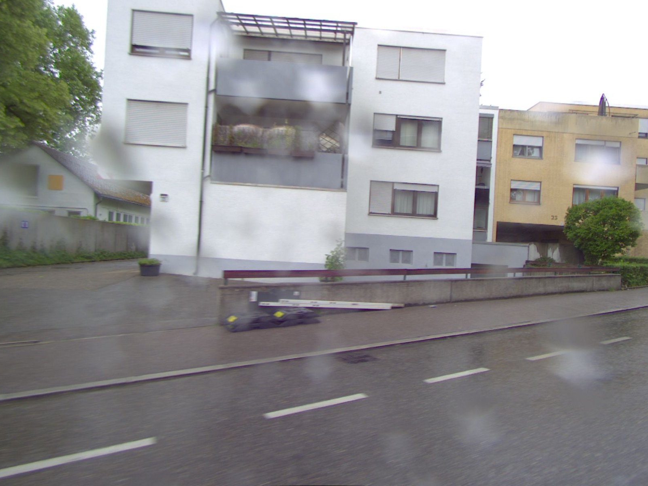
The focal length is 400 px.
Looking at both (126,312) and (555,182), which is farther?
(555,182)

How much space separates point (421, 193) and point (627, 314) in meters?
9.21

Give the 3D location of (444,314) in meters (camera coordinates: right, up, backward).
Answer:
(2.45, -1.41, -8.11)

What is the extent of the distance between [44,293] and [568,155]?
27991mm

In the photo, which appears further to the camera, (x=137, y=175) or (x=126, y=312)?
(x=137, y=175)

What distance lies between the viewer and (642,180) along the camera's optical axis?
2549 centimetres

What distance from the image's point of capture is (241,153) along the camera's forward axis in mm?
12861

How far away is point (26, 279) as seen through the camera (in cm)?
1059

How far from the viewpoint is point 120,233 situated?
2381cm

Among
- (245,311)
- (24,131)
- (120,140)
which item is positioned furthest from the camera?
(24,131)

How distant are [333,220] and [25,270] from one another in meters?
10.5

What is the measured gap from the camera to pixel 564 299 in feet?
35.7

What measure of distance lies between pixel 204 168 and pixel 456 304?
28.3ft

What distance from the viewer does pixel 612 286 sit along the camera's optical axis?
14241mm

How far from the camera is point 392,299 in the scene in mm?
8777

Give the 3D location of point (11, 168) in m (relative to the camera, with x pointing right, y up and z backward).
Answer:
(-20.32, 4.63, -25.93)

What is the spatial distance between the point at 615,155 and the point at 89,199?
33751 mm

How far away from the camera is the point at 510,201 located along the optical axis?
2503 cm

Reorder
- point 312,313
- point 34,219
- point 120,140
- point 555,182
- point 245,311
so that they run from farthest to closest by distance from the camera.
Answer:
point 555,182 > point 34,219 > point 120,140 > point 312,313 > point 245,311

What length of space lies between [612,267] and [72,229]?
923 inches

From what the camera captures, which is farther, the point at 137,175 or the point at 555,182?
the point at 555,182

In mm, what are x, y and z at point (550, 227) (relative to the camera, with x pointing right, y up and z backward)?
(16703, 1085, -29471)

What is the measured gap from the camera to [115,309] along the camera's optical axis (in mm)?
7593
